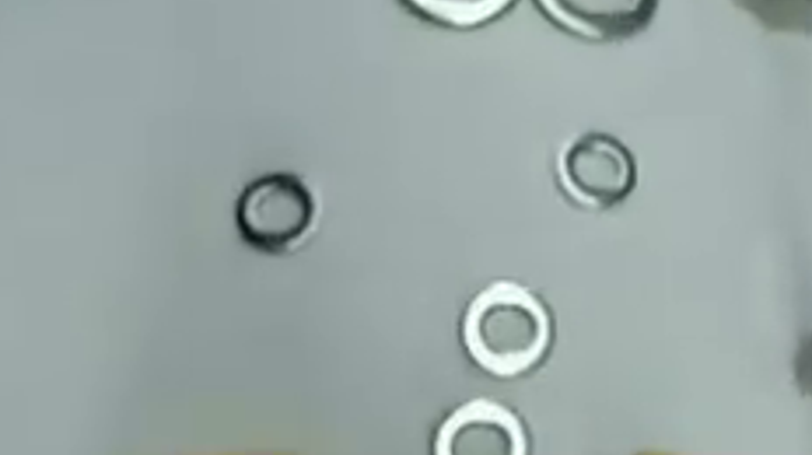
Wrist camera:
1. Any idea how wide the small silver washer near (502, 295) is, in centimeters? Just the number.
1.9
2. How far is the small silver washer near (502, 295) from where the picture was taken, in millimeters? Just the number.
150
